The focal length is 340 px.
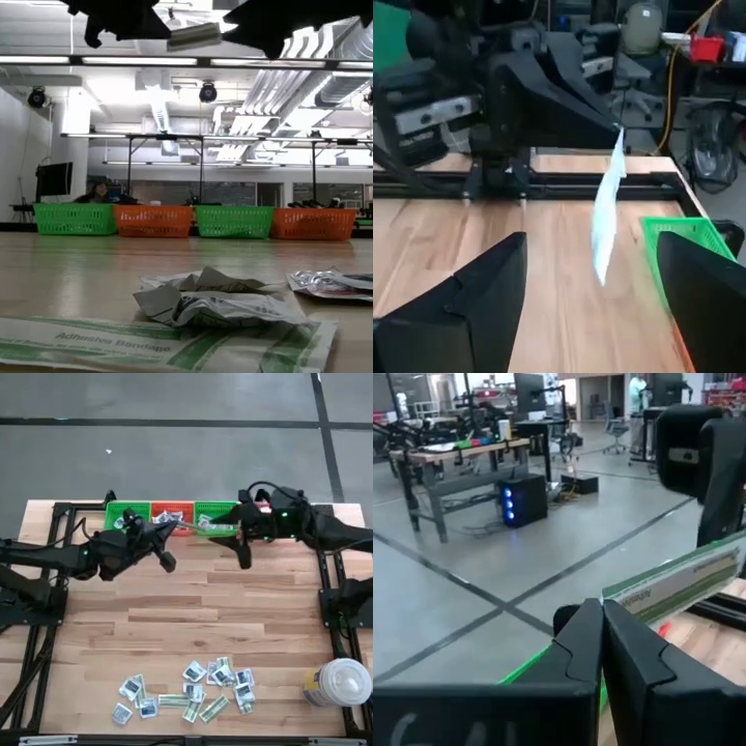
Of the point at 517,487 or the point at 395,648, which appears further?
the point at 517,487

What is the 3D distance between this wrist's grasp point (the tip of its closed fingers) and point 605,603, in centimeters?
1.0

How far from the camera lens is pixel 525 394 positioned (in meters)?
3.831

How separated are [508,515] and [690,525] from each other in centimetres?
188.0

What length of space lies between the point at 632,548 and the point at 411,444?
2394mm

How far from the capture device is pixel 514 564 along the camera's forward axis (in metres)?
2.825

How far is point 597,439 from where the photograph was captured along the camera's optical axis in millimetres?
6122

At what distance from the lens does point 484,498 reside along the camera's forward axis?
3.811m

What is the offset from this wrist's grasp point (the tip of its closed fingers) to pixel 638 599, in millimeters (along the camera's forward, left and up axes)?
(14, -14, 5)

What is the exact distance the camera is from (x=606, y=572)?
2563 mm

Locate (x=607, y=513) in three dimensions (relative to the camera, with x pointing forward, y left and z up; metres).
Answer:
(3.807, -0.552, 0.523)

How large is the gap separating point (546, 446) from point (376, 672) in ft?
10.570

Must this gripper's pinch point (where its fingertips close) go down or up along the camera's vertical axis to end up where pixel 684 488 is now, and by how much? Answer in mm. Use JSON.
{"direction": "up", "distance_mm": 72}

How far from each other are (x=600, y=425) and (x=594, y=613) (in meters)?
6.585

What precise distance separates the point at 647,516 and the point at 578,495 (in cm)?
118.4

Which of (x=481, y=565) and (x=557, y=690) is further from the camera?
(x=481, y=565)

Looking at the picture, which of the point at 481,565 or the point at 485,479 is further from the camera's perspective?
the point at 485,479

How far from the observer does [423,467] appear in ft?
10.066

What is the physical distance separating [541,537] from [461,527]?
3.273 feet

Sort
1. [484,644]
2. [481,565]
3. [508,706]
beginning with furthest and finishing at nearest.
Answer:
[481,565]
[484,644]
[508,706]

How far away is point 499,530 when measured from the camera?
11.713 feet

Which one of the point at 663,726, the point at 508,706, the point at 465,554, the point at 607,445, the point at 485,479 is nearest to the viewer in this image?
the point at 508,706

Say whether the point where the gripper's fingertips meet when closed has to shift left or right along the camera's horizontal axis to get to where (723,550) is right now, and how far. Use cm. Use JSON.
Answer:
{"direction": "right", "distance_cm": 5.4}

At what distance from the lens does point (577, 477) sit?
4.624m

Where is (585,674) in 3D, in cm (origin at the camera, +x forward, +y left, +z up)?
(6.1, -0.5, -2.1)

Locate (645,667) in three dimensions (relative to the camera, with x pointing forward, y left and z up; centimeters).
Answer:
(6.5, -1.7, -2.1)

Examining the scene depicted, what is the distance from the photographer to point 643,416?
208.53 inches
